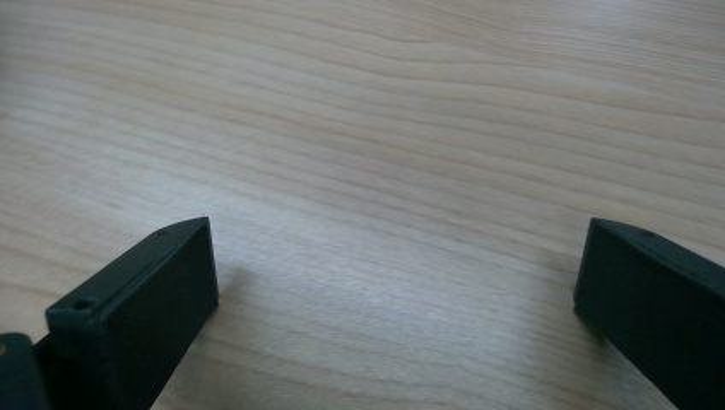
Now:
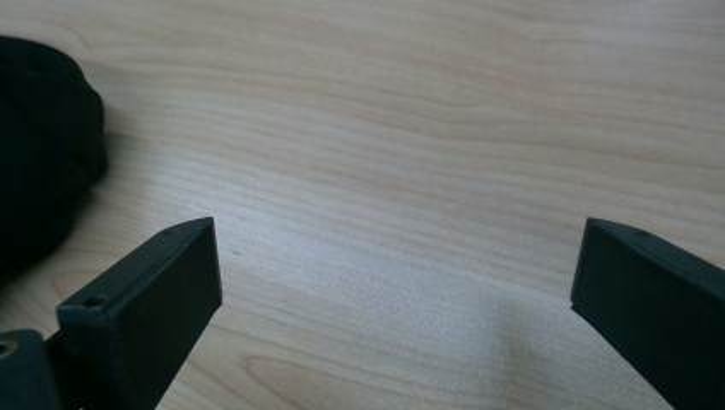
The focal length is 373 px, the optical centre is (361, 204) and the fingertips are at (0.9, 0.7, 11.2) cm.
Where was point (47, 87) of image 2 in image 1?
out of view
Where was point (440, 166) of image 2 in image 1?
[382, 107]
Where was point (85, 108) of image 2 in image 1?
out of view
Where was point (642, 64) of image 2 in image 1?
[614, 7]
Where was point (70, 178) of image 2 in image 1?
out of view
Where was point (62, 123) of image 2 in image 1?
out of view
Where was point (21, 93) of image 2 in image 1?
out of view
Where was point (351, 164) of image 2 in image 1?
[273, 102]
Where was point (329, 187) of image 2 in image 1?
[243, 127]
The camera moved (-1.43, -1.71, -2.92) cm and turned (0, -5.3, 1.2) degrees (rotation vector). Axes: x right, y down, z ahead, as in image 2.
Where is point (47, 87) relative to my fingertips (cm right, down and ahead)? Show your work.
Same point in image 1: out of view, so can't triangulate
Depth by eye ≈ 14.6 cm
Right of the camera ≈ -12.5 cm
Down from the camera ≈ -4.6 cm
Offset = (right, down, depth) - fingertips = (-12.5, -4.6, 14.6) - (0.9, 0.7, 11.2) = (-13.4, -5.3, 3.4) cm
Would closing now pinch that exact spot? no
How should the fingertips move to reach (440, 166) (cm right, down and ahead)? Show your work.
Same point in image 1: (382, 107)
Lens distortion: small
Without the rotation = (382, 107) rotated by (0, 5.3, -1.2) degrees = (415, 105)
Disparity in y = 105 - 166 = -61 px
Pixels from centre = 105 - 204 = -99 px
Depth = (focal length · move down - pixels from centre · move ahead) / disparity = (373 · (-1.71) - (-99) · (-2.92)) / (-61) = (-637.83 - 289.08) / (-61) = -926.91 / (-61) = 15.2 cm
Right of the camera = (x - centre x) · depth / focal length = (440 - 361) · 15.2 / 373 = 3.2 cm
Down from the camera = (y - centre y) · depth / focal length = (166 - 204) · 15.2 / 373 = -1.5 cm
Offset = (right, down, depth) - fingertips = (3.2, -1.5, 15.2) - (0.9, 0.7, 11.2) = (2.3, -2.2, 4.0) cm
Would closing now pinch that exact spot? no
